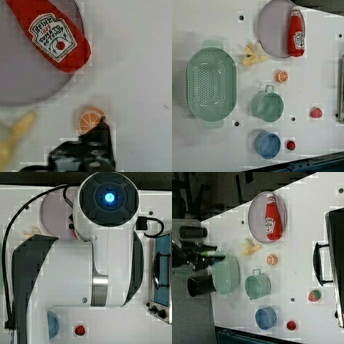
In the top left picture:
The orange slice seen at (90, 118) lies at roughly fifty-five centimetres from the camera.
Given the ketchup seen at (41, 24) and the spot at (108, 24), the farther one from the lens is the spot at (108, 24).
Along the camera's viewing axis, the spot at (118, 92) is fifty-five centimetres out.
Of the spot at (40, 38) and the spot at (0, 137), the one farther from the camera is the spot at (0, 137).
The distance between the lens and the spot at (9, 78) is fifty-four centimetres.
